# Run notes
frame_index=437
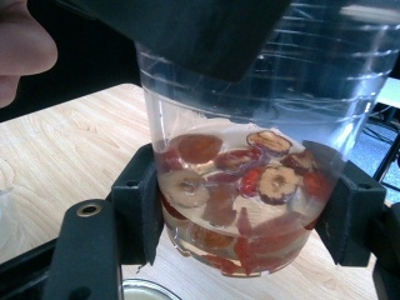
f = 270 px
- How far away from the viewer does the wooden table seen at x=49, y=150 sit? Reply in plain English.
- Relative to the camera, the wooden table seen at x=49, y=150 sits at a depth of 47.5 cm.
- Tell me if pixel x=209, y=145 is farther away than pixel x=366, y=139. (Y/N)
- N.
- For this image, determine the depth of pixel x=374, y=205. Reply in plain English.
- The picture puts pixel x=374, y=205 at a depth of 7.0 cm.
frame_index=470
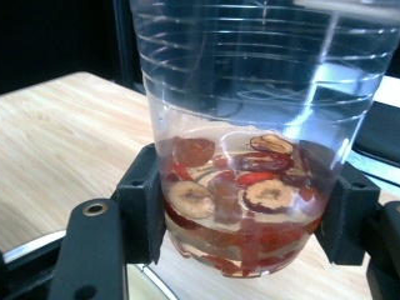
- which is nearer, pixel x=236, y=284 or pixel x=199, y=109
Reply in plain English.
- Comparing pixel x=236, y=284 with pixel x=199, y=109, the nearer to the camera is pixel x=199, y=109.
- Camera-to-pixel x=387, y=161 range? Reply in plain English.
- Measured from the camera, pixel x=387, y=161 is 81.9 cm away.
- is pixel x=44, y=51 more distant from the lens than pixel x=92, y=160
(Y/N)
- Y.
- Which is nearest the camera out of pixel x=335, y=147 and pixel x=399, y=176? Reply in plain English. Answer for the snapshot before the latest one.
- Of the two, pixel x=335, y=147 and pixel x=399, y=176, the one nearest the camera is pixel x=335, y=147.
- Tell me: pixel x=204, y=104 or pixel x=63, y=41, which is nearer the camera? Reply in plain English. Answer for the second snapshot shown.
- Comparing pixel x=204, y=104 and pixel x=63, y=41, the smaller distance from the camera belongs to pixel x=204, y=104.
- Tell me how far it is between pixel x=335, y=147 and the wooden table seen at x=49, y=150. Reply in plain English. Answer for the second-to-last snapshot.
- Going straight from pixel x=335, y=147 to the wooden table seen at x=49, y=150 covers 50.3 cm.
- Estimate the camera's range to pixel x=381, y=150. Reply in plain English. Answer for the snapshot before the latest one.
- Along the camera's viewing axis, pixel x=381, y=150 is 158.8 cm out.
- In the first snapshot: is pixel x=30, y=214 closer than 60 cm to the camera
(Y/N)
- Y.
